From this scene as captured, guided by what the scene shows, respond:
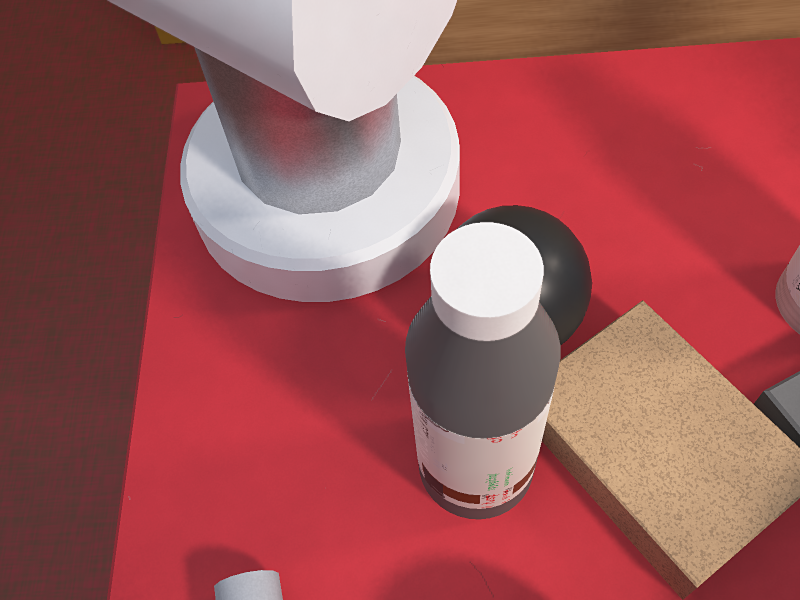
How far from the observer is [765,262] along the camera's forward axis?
15.40 inches

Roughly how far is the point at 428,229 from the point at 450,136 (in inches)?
1.95

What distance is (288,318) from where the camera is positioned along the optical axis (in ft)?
1.284

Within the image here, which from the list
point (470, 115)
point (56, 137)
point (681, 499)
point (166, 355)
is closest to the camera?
point (681, 499)

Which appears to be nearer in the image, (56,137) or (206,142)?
(206,142)

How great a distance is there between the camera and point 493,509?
0.328m

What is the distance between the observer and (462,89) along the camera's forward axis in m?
0.460

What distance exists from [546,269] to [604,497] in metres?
0.093

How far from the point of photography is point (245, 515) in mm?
344

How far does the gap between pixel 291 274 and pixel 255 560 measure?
122 mm

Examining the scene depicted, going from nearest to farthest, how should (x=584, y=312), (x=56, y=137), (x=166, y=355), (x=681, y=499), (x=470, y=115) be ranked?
(x=681, y=499), (x=584, y=312), (x=166, y=355), (x=470, y=115), (x=56, y=137)

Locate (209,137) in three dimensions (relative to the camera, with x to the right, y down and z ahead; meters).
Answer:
(-0.093, -0.080, 0.406)

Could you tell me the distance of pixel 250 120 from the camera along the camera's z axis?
1.088ft

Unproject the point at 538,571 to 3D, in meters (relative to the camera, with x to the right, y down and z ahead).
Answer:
(0.054, 0.107, 0.326)

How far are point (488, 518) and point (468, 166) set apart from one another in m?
0.184

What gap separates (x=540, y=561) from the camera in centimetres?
32.8

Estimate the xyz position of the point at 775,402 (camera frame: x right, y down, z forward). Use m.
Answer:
(0.150, 0.041, 0.331)

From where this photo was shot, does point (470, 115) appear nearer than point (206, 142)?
No

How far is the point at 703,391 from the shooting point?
33.5cm

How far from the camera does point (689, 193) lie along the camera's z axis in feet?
1.359

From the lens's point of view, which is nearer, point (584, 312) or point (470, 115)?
point (584, 312)

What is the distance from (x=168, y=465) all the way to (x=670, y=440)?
0.686 feet

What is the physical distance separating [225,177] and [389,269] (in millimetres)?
90
